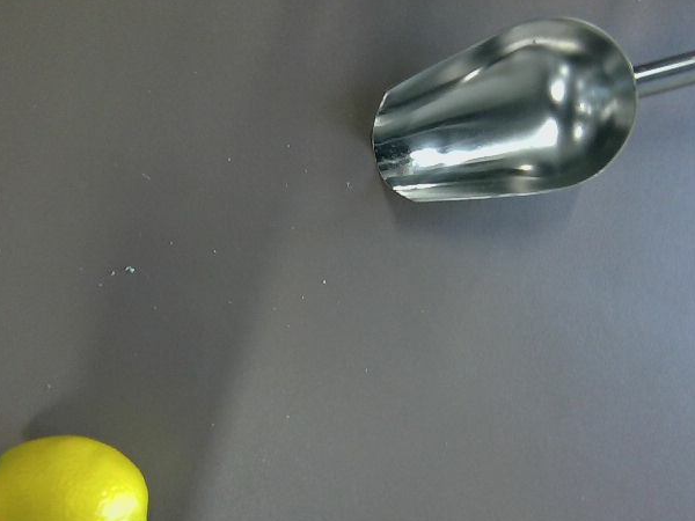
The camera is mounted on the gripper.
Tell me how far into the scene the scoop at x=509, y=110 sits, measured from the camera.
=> 31.2 centimeters
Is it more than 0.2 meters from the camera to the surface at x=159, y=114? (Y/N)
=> Y
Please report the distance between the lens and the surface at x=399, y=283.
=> 33.4 centimeters
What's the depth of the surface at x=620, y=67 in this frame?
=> 30.0 centimeters
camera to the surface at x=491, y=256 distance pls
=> 33.8 centimeters
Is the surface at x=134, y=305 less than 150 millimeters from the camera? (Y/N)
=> N
